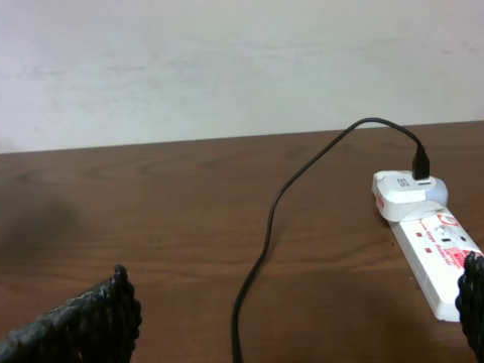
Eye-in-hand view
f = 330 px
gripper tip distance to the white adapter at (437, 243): 25 cm.
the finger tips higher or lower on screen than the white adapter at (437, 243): Lower.
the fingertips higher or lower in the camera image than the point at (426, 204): Lower.
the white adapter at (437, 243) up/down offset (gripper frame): 11 cm down.
